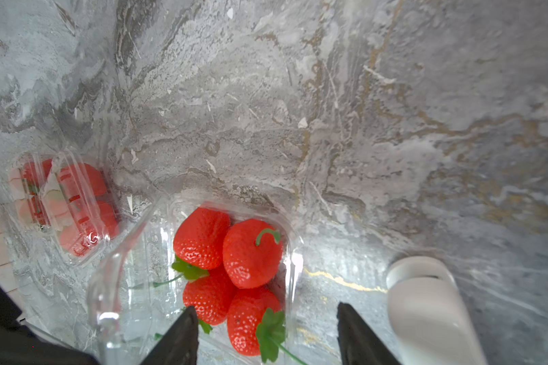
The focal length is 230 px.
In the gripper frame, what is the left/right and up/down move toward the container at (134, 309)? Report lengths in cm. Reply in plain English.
The sideways and vertical offset from the gripper's axis to the container at (134, 309) is 16.7 cm to the left and 16.0 cm down.

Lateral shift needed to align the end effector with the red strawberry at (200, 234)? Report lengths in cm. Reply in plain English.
Laterally, the red strawberry at (200, 234) lies away from the gripper tips by 4.9 cm to the left.

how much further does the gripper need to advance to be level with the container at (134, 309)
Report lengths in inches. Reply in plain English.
The fingertips would come level with the container at (134, 309) after a forward move of 4.9 in.

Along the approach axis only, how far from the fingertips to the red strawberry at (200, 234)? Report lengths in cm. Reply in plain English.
Depth-wise, along the approach, the red strawberry at (200, 234) lies in front of the fingers by 6.5 cm.

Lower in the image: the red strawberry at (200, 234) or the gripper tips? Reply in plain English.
In the image, the gripper tips appear lower than the red strawberry at (200, 234).

